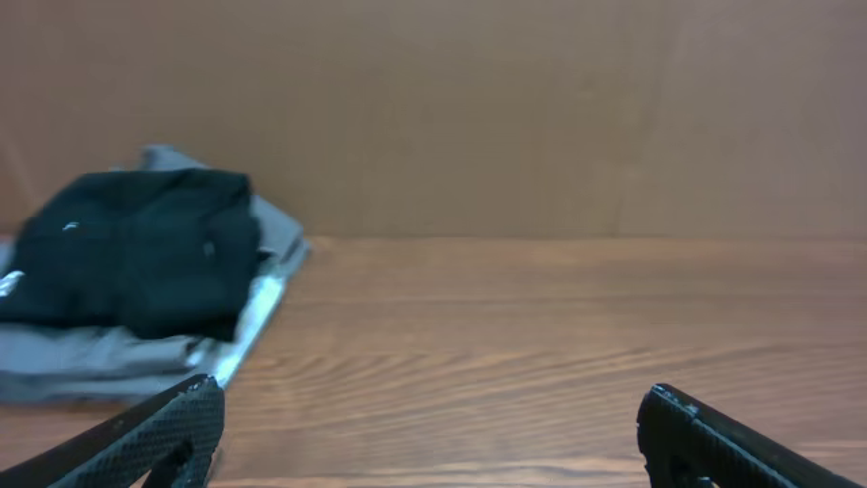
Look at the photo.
The gap from the gripper tips to the black fabric at [137, 259] is around 14.8 inches.
